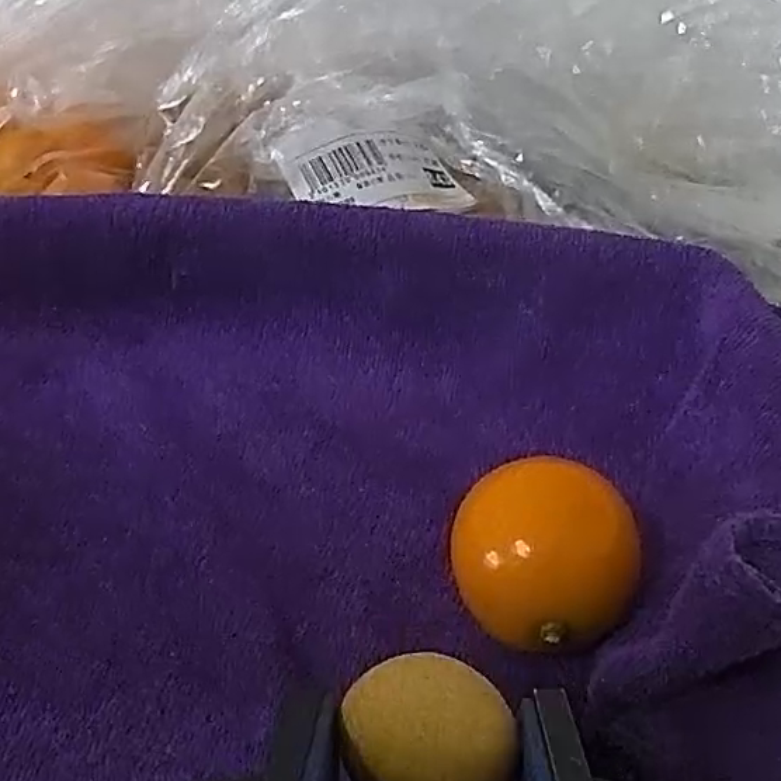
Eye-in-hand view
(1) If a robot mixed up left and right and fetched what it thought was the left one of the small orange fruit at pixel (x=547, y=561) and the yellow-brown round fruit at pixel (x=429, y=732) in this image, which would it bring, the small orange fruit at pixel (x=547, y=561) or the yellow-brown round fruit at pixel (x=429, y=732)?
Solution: the small orange fruit
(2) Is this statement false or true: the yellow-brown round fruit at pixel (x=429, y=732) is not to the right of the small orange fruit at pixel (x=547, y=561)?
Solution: true
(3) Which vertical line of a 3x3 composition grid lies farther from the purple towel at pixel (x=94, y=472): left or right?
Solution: right
